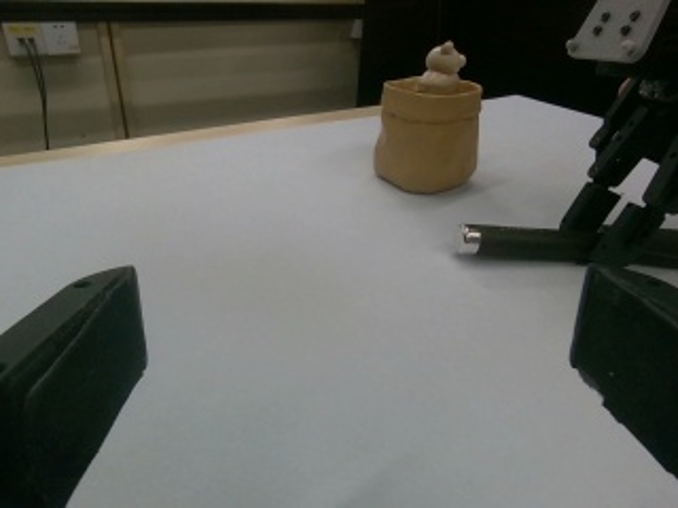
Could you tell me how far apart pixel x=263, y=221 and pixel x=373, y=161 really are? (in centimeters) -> 12.5
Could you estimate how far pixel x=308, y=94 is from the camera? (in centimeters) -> 170.0
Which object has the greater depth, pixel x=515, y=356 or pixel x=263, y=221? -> pixel x=263, y=221
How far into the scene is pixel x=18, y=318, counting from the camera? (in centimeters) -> 21.3
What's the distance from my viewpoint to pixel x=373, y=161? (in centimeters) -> 39.1
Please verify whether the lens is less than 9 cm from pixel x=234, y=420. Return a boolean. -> false
